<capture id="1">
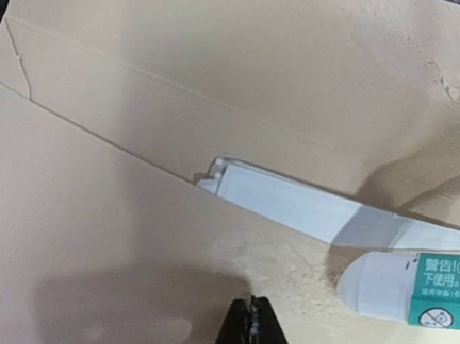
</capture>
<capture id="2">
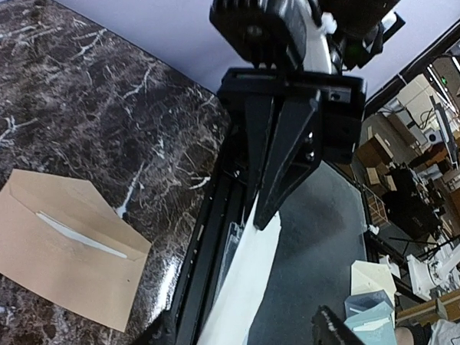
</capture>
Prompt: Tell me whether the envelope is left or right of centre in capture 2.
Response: Left

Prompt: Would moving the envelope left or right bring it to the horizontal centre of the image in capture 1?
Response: Right

